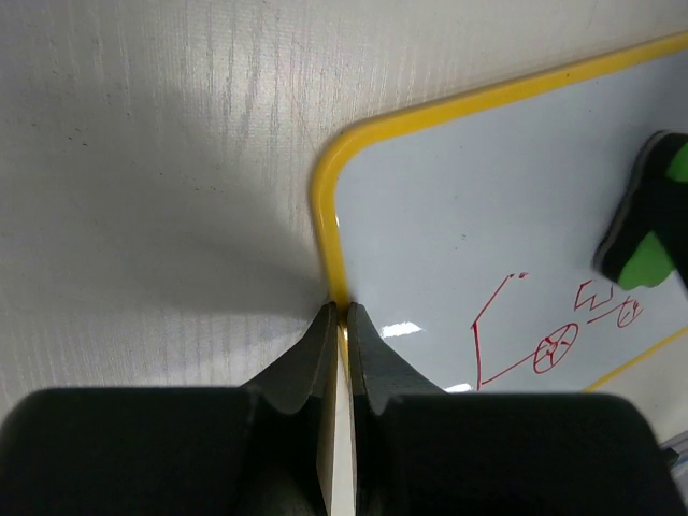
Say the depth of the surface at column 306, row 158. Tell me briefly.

Close to 4.6 inches.

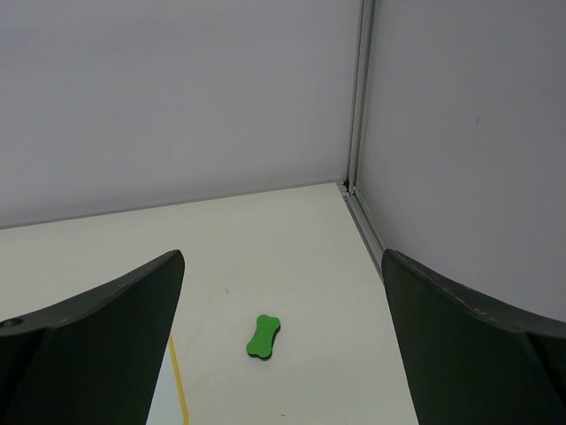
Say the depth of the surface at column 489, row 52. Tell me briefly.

Close to 15.3 inches.

